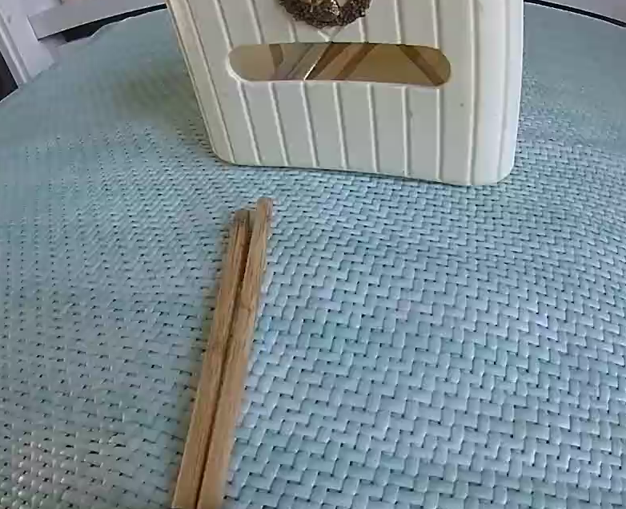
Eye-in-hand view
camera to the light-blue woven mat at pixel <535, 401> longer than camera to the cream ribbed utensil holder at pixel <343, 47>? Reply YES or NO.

NO

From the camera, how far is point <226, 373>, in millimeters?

~148 mm

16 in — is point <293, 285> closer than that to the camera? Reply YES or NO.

YES

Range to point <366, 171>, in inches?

~9.3 in

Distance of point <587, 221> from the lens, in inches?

~8.1 in

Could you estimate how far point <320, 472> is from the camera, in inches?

~5.0 in

